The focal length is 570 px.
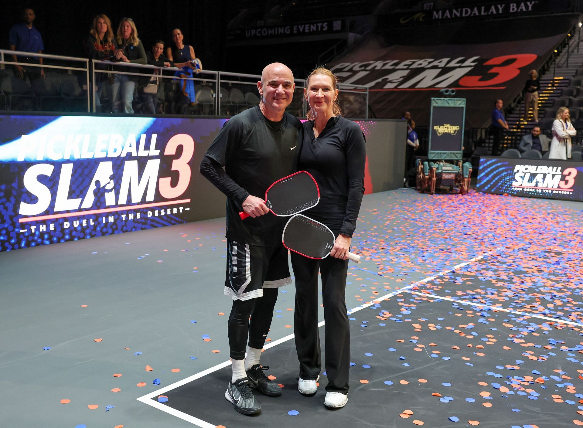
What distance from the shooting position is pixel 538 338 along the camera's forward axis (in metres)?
4.45

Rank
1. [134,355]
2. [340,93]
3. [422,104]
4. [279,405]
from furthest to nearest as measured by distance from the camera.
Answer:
[422,104] → [340,93] → [134,355] → [279,405]

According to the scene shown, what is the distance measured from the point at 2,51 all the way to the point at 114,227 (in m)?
2.61

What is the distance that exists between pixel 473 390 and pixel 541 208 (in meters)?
8.61

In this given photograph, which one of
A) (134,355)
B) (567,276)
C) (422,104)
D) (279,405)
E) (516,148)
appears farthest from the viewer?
(422,104)

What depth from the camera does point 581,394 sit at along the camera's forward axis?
349cm

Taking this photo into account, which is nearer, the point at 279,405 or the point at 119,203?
the point at 279,405

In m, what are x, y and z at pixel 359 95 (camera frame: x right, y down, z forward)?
(1.50, -2.63, 12.63)

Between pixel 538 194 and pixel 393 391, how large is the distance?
10.4 m

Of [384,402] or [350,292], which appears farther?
[350,292]

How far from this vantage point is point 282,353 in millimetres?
4031

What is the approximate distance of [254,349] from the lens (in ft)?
11.5

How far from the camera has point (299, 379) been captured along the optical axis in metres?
3.47

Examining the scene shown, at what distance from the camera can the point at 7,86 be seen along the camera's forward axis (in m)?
6.81

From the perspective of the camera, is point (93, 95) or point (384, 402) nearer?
point (384, 402)

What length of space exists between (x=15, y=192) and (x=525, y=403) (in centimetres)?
596

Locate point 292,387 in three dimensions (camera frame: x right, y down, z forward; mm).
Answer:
(7, 1068, 3510)

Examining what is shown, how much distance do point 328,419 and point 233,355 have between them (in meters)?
0.63

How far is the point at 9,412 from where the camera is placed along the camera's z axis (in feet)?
10.2

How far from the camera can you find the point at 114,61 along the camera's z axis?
788cm

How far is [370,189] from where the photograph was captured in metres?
13.1

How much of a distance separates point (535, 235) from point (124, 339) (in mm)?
6516

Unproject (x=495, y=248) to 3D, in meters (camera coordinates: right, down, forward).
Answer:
(2.72, 0.46, 7.60)
